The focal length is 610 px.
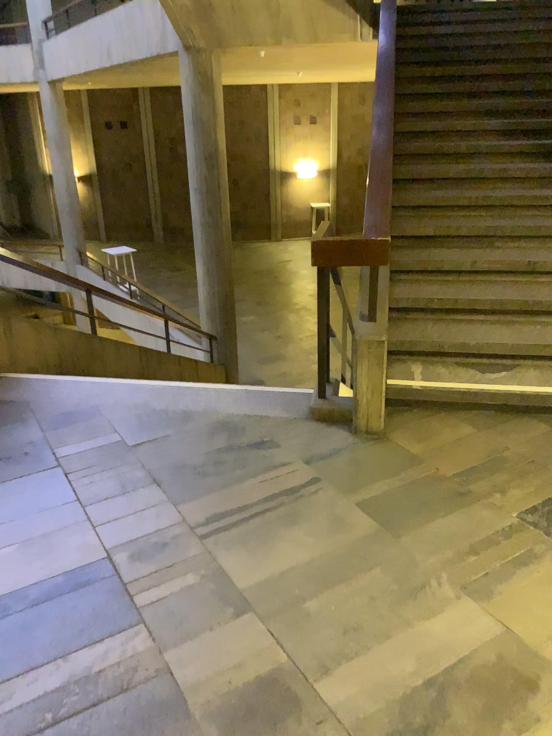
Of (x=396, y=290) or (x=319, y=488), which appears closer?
(x=319, y=488)

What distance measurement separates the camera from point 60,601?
192 cm

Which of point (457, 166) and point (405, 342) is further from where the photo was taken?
point (457, 166)

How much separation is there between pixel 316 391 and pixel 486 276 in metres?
1.41

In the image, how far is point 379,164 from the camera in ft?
9.91

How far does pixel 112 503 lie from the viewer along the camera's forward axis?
2395mm

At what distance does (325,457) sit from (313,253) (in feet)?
2.95

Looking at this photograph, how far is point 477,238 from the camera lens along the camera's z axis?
13.1 feet

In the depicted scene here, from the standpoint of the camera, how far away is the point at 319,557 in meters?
2.08

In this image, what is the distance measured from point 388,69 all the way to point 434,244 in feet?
3.76

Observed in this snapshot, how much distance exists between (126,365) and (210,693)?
276cm

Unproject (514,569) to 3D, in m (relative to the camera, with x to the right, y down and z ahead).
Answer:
(0.79, 0.69, 2.00)

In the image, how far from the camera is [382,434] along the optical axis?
2.85 m

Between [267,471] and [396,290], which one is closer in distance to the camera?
[267,471]

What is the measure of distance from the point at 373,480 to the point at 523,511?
58 centimetres

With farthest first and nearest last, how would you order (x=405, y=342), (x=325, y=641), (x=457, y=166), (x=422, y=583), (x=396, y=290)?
(x=457, y=166)
(x=396, y=290)
(x=405, y=342)
(x=422, y=583)
(x=325, y=641)

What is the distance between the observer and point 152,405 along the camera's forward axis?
3203 millimetres

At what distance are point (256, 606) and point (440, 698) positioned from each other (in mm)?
587

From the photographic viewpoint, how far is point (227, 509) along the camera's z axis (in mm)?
2354

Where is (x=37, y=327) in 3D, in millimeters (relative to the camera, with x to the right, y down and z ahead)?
(-1578, -214, 4043)

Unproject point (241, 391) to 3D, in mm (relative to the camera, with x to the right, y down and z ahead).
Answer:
(-183, 171, 3338)

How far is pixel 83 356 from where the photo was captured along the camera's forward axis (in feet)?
13.6

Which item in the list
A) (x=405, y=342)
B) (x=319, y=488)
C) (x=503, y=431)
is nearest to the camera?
(x=319, y=488)
